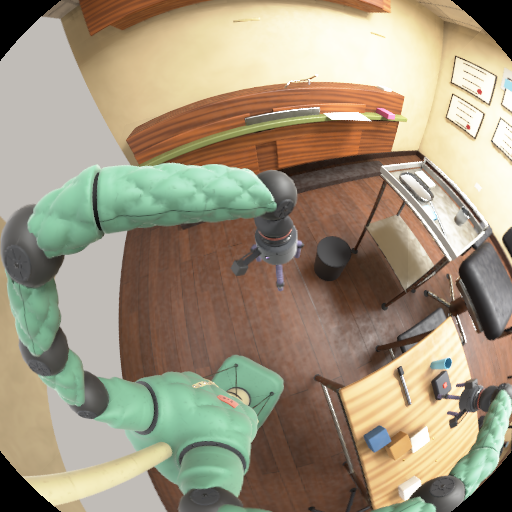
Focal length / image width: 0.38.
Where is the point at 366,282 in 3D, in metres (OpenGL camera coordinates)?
(0.933, -0.224, -1.445)

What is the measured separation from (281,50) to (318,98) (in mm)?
626

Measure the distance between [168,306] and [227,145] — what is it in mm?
1470

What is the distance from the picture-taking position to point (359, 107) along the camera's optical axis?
123.5cm

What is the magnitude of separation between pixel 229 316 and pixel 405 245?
1.470 meters

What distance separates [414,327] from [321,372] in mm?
712

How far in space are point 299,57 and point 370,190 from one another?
1.691 m

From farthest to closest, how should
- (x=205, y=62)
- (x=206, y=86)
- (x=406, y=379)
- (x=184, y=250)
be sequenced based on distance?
(x=184, y=250)
(x=206, y=86)
(x=205, y=62)
(x=406, y=379)

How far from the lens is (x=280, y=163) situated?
64.70 inches

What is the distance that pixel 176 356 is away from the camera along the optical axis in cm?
135.0

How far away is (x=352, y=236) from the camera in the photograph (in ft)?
5.549

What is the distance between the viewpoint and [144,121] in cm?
127.2

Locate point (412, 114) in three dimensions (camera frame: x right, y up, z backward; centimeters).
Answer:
(235.4, 212.9, -166.4)

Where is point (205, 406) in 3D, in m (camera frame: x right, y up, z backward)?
(-0.130, -0.388, -0.383)

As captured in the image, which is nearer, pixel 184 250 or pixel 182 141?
pixel 182 141

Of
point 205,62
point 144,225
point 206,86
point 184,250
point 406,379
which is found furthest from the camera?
point 184,250

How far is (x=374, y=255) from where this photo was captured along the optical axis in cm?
155.5

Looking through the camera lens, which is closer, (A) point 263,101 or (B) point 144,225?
(B) point 144,225

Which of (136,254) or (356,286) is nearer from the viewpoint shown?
(356,286)

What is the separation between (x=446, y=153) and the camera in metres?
1.701

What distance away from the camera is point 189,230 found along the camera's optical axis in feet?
6.626

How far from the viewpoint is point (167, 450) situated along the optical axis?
0.272 meters

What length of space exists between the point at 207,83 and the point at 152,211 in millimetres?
1799
